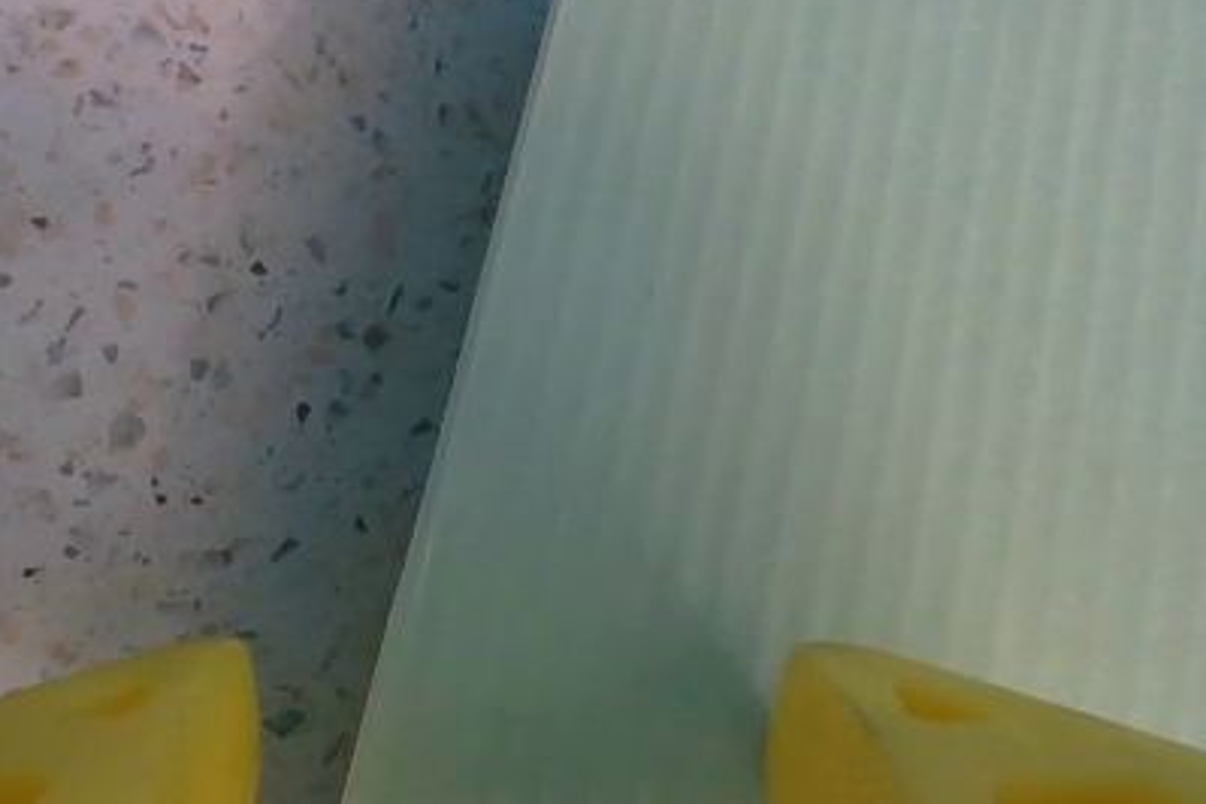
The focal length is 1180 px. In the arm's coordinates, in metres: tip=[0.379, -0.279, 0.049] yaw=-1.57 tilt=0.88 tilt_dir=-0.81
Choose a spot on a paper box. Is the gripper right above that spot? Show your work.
Paper box: at (956, 300)
Going straight down, the gripper lands at: (485, 691)
Offset right in the picture: about 0.034 m
Offset up in the picture: about 0.033 m
Picture right, in the arm's axes = (cos(yaw), sin(yaw)) = (cos(-1.57), sin(-1.57)) = (0.001, -1.000)
Picture up, in the arm's axes = (-sin(yaw), cos(yaw)) = (1.000, 0.001)
Move = offset right * picture right + offset up * picture up = 0.034 * (0.001, -1.000) + 0.033 * (1.000, 0.001) = (0.033, -0.034) m
Target = tip + move = (0.379, -0.279) + (0.033, -0.034) = (0.412, -0.313) m
Length of the move = sqrt(0.033^2 + (-0.034)^2) = 0.047 m
Lined up (within 0.02 m)? 0.047 >= 0.02, so no
